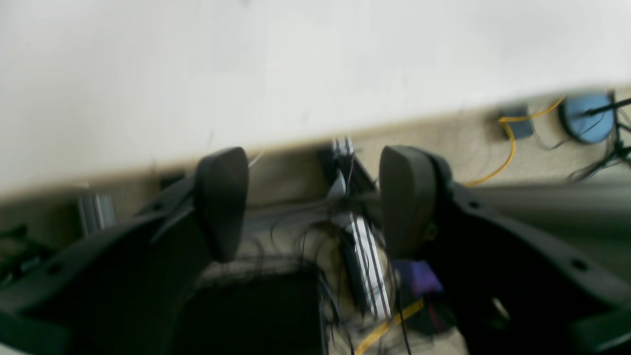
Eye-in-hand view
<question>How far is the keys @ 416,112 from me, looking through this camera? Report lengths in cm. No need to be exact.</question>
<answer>No keys in view.</answer>
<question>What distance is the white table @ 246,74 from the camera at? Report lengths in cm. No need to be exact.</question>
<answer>15</answer>
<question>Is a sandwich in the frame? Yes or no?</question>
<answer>No.</answer>
